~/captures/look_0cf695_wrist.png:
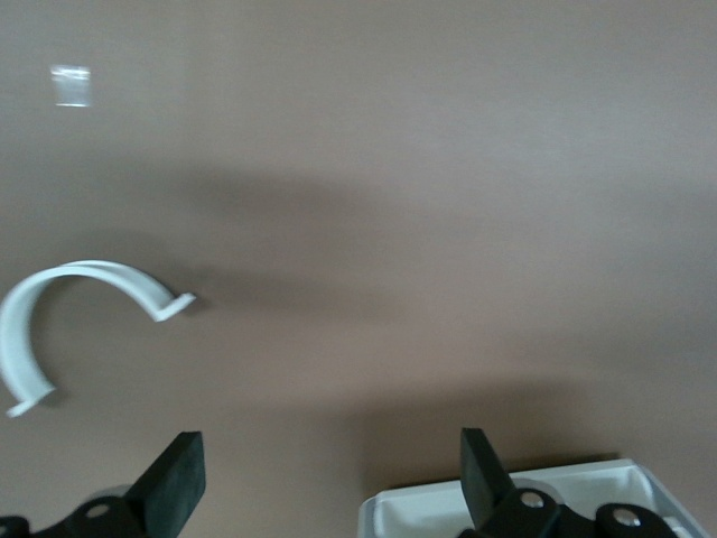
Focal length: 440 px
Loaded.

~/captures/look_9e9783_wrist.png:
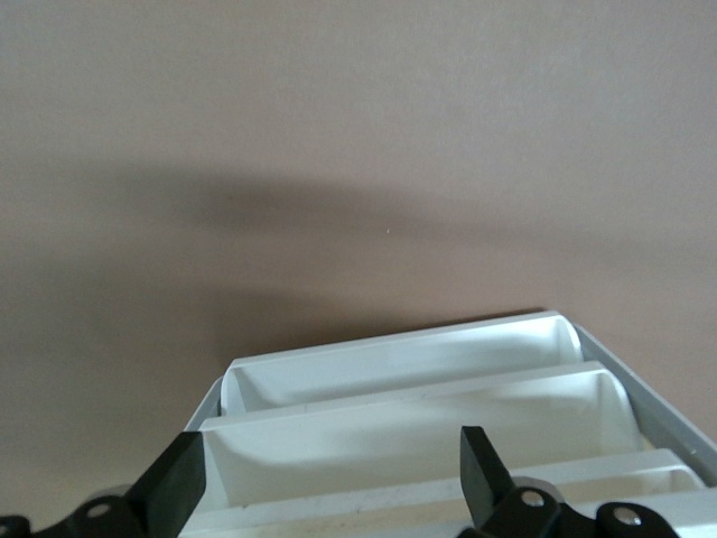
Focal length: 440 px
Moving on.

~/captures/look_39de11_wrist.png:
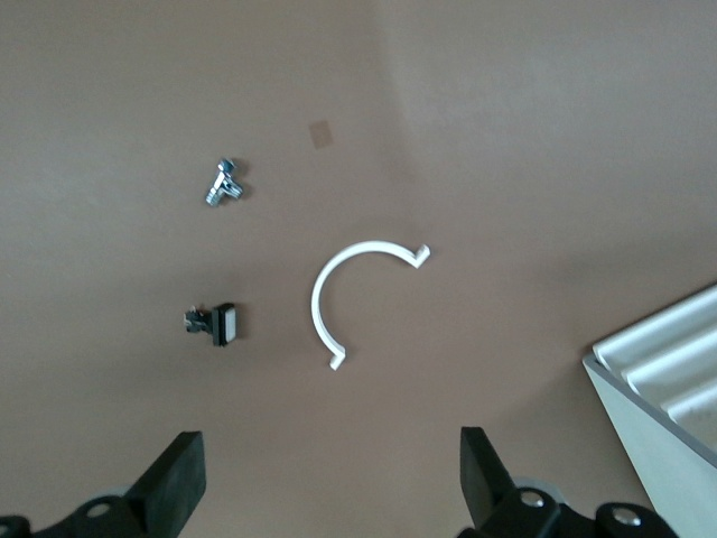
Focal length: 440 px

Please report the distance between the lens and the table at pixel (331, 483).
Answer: Approximately 627 mm
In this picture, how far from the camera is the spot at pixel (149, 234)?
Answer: Approximately 551 mm
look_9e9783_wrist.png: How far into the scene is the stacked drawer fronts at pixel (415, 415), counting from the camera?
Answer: Approximately 265 mm
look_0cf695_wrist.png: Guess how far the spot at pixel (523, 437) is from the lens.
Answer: Approximately 428 mm
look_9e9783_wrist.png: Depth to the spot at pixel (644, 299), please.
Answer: Approximately 335 mm
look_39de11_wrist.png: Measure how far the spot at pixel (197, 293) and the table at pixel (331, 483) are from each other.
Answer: Approximately 332 mm
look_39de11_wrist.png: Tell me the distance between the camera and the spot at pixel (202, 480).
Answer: Approximately 153 mm
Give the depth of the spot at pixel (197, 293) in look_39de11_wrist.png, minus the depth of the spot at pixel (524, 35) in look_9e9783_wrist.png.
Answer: 291 mm
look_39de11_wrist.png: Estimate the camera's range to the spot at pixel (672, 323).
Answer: Approximately 564 mm
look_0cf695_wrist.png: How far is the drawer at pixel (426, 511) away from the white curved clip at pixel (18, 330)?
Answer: Approximately 420 mm
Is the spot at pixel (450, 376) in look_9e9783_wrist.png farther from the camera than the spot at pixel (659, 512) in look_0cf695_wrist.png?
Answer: Nope
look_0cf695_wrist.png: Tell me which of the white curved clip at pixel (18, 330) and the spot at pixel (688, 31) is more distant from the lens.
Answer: The white curved clip at pixel (18, 330)
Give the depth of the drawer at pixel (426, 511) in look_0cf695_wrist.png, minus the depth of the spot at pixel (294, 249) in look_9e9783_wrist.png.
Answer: 108 mm
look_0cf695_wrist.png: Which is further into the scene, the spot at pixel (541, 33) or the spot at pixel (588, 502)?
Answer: The spot at pixel (588, 502)
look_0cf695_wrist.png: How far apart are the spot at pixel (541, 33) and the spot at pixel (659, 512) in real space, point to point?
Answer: Approximately 423 mm
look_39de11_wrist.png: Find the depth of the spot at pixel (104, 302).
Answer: Approximately 568 mm
